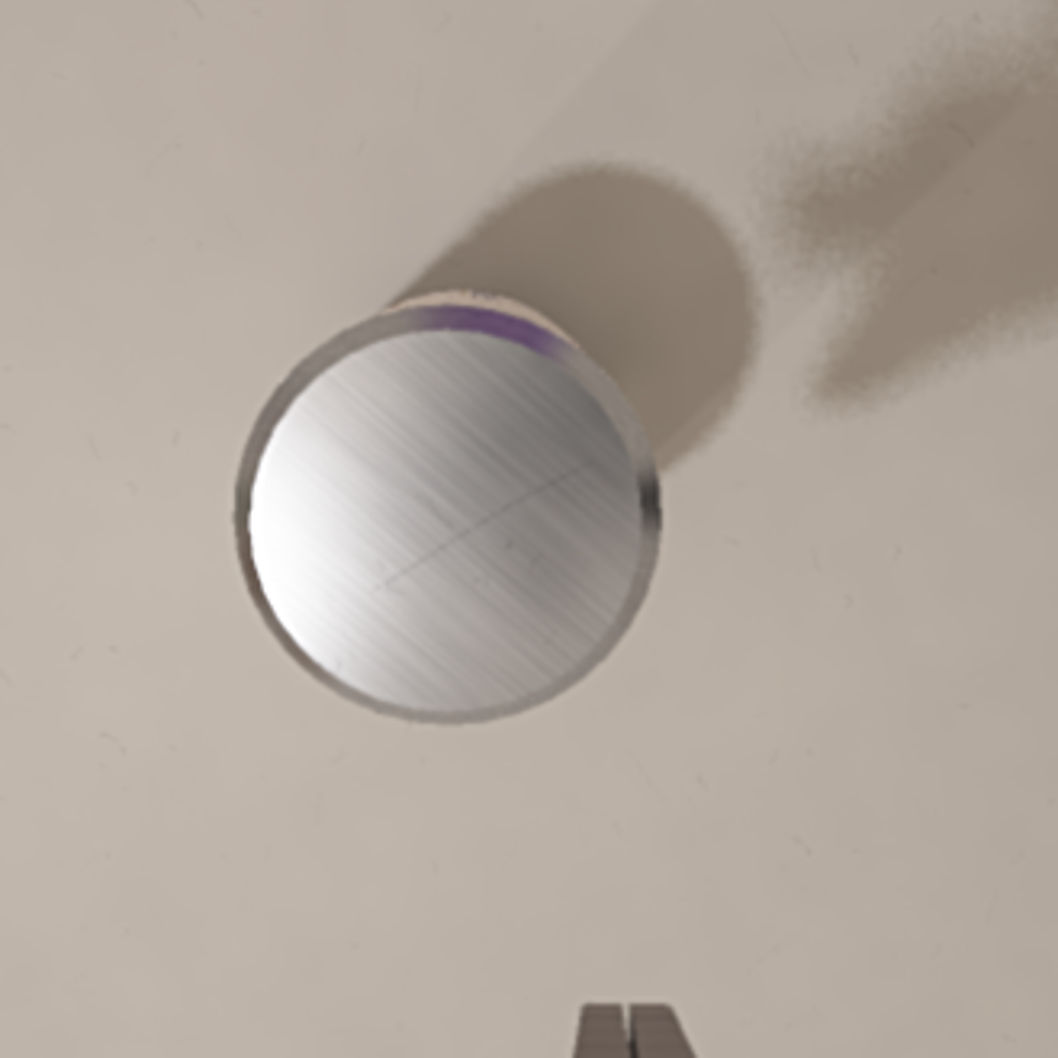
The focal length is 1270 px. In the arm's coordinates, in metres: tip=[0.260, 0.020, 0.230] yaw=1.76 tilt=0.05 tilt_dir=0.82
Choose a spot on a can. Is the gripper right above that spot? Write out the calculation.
Can: at (448, 512)
Going straight down, the gripper lands at: (546, 584)
Gap right in the picture ≈ -0.022 m
Gap up in the picture ≈ 0.041 m
Picture right, in the arm's axes = (cos(yaw), sin(yaw)) = (cos(1.76), sin(1.76)) = (-0.188, 0.982)
Picture up, in the arm's axes = (-sin(yaw), cos(yaw)) = (-0.982, -0.188)
Move = gap right · picture right + gap up · picture up = -0.022 · (-0.188, 0.982) + 0.041 · (-0.982, -0.188) = (-0.036, -0.029) m
Goal = tip + move = (0.260, 0.020) + (-0.036, -0.029) = (0.224, -0.009) m
Length of the move = √((-0.036)² + (-0.029)²) = 0.046 m
Lined up (within 0.02 m)? 0.046 ≥ 0.02, so no
